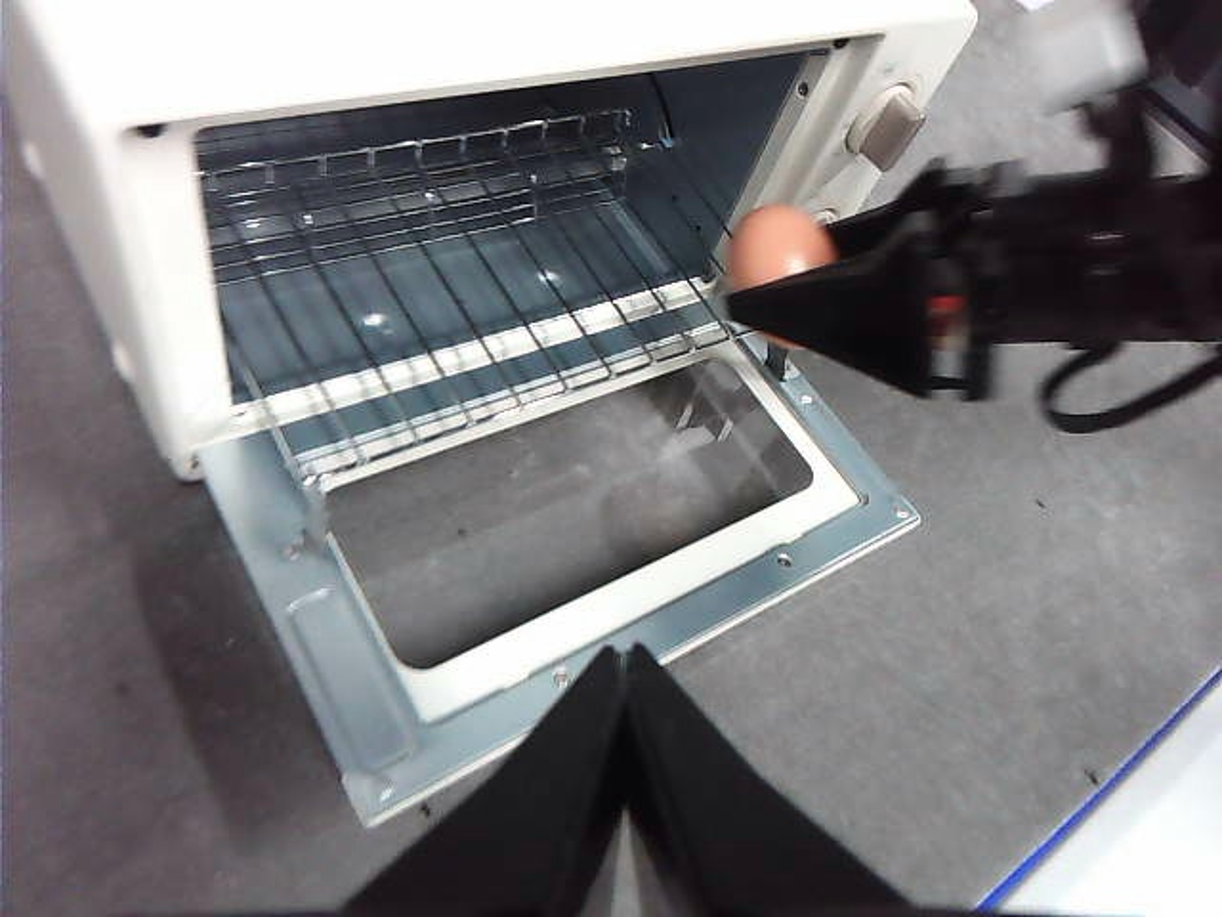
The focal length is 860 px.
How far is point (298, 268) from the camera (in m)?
0.440
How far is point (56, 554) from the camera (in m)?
0.348
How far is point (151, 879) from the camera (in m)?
0.299
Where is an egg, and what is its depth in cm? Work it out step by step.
Pixel: (778, 239)
Endpoints: (729, 256), (822, 226)
Span in pixels = sqrt((822 - 729)^2 + (256 - 226)^2) = 98 px
True span ≈ 3.9 cm
Depth = focal length * true span / span in pixels = 860 * 3.9 / 98 = 34.2 cm
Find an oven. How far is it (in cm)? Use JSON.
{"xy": [401, 249], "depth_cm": 46.8}
